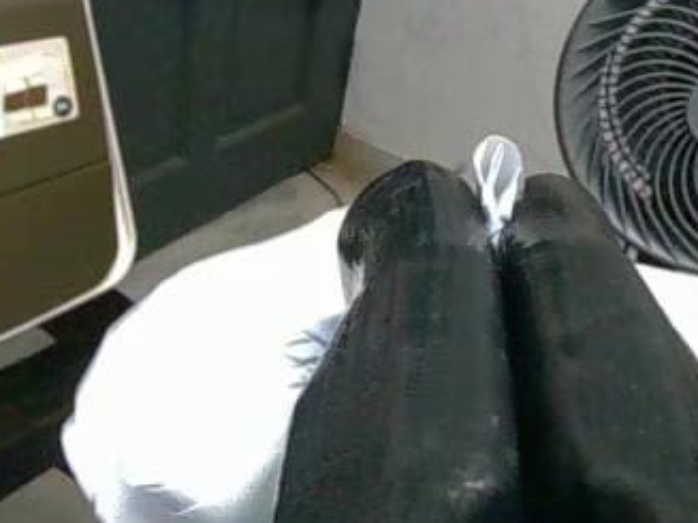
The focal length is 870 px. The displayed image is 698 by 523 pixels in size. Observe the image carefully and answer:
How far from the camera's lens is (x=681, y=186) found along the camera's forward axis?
24.92 inches

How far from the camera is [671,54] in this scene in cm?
59.7

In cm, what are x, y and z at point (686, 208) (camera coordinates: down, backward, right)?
(-3.9, -63.7, 25.4)

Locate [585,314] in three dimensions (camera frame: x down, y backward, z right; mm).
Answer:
(4, -68, 19)

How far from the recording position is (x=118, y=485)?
10.1 cm

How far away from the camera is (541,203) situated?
91 mm

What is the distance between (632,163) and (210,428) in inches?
23.41

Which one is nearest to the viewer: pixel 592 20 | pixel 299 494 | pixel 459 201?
pixel 299 494

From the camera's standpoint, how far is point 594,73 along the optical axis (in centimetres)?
62.1

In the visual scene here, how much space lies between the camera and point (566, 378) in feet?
0.209

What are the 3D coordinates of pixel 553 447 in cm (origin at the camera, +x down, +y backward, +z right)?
(1.3, -6.2, 1.4)

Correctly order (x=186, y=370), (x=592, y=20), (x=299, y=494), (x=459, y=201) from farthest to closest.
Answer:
(x=592, y=20), (x=186, y=370), (x=459, y=201), (x=299, y=494)

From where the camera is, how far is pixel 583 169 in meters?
0.647

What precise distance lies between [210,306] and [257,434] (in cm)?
2.1

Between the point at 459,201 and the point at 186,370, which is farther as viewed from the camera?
the point at 186,370

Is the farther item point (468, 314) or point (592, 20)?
point (592, 20)

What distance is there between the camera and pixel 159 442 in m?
0.102

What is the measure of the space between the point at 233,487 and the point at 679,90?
586mm

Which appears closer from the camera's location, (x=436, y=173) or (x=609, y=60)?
(x=436, y=173)

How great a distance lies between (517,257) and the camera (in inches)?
3.20

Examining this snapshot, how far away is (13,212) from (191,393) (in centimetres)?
43.5

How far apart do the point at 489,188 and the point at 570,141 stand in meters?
0.573

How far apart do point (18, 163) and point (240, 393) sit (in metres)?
0.436
